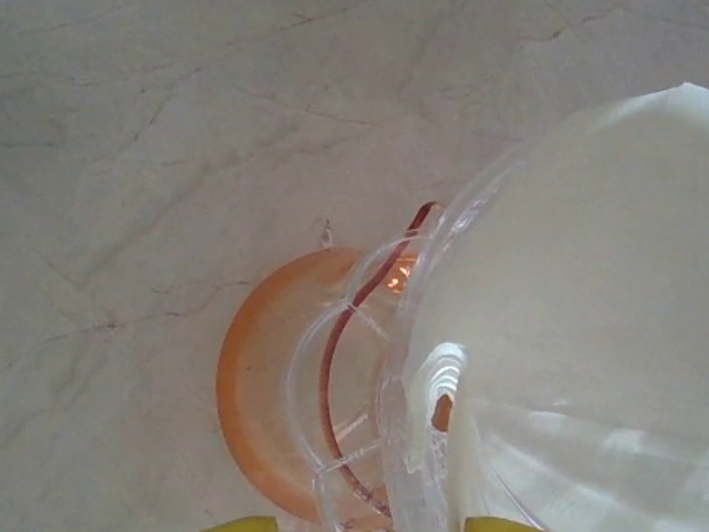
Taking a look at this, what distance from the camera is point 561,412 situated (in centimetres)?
15.2

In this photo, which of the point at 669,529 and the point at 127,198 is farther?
the point at 127,198

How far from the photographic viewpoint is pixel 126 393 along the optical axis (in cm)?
23.3

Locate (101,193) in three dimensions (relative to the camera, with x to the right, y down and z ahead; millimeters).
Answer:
(-92, -26, 241)

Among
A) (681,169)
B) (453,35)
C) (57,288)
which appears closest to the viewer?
(681,169)

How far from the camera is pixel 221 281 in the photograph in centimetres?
25.1

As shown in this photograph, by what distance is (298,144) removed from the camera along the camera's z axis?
270mm

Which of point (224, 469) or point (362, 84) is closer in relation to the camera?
point (224, 469)

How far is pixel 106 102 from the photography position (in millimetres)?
246

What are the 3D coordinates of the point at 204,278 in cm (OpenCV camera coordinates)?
(-5.6, 0.5, 24.9)

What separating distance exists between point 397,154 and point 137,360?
0.136 meters

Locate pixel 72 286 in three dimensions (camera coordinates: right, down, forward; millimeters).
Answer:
(-99, 8, 233)

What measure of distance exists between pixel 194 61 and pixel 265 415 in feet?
0.459

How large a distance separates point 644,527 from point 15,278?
20.7 centimetres

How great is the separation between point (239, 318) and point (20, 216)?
0.275 ft

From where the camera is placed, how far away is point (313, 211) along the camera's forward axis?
268 millimetres

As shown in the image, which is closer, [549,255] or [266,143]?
[549,255]

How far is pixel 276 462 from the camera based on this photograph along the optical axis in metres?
0.247

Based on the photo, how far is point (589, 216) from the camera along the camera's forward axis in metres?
0.123

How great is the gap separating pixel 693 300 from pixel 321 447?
15.7 centimetres

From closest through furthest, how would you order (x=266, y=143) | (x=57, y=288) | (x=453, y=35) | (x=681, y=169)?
(x=681, y=169), (x=57, y=288), (x=266, y=143), (x=453, y=35)

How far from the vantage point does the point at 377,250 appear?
26.7 cm

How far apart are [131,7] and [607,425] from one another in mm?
224
